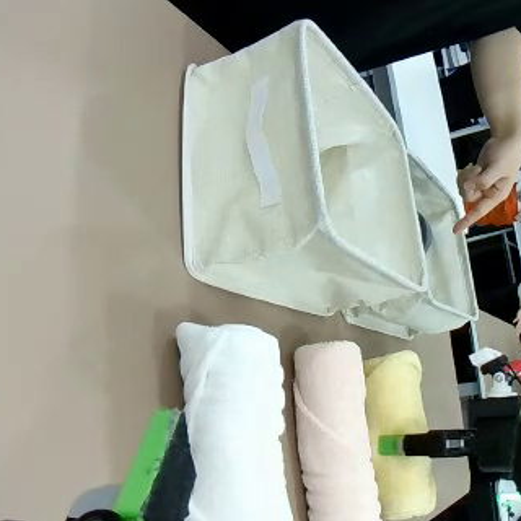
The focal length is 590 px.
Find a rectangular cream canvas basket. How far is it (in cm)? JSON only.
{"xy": [297, 184], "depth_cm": 46.5}
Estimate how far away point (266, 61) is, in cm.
51.4
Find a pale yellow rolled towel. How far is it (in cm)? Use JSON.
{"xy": [399, 402], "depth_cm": 70.9}
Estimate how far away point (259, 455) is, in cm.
40.9
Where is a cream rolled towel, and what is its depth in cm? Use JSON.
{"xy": [334, 445], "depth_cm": 55.3}
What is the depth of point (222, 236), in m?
0.490
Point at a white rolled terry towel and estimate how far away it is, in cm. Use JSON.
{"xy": [232, 468], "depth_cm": 38.5}
